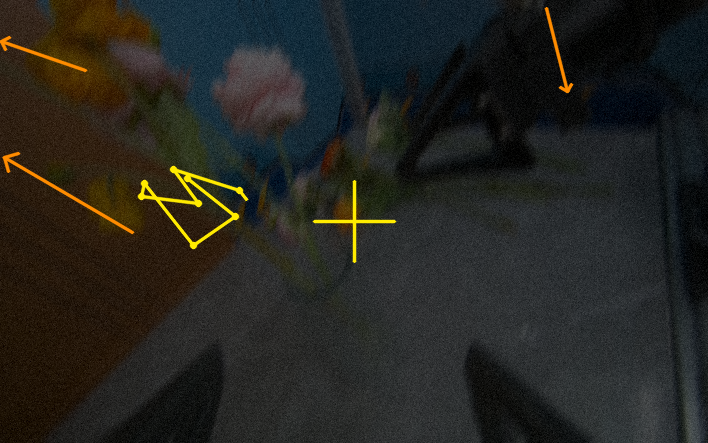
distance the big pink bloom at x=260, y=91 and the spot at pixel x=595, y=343 42.9 cm
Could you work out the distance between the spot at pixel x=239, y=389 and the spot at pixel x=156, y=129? Looks like 36.4 cm.
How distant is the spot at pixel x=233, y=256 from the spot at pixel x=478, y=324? Around 52.1 cm, point to point.
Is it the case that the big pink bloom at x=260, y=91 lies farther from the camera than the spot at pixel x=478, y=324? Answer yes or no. no
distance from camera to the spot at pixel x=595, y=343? Roughly 28.4 cm.
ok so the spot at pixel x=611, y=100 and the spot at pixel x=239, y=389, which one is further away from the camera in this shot It's the spot at pixel x=611, y=100.
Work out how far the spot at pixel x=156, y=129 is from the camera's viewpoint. It's about 16.8 cm away.
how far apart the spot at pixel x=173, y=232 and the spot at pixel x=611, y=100 That's roughly 97.3 cm.
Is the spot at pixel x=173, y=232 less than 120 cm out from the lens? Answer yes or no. yes
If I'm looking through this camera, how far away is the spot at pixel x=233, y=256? 59.6 cm or so.
